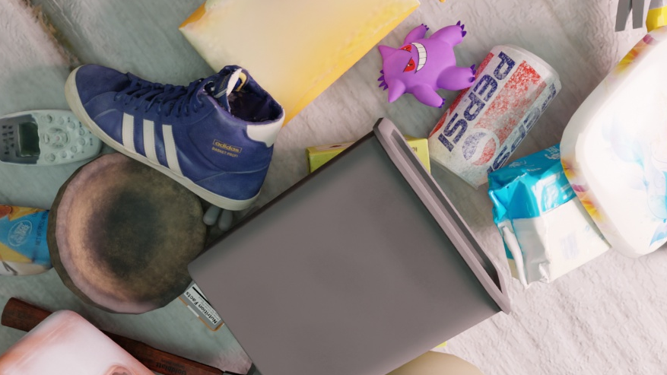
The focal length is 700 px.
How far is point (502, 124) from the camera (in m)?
0.67
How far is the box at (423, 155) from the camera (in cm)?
73.3
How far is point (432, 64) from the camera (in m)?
0.69
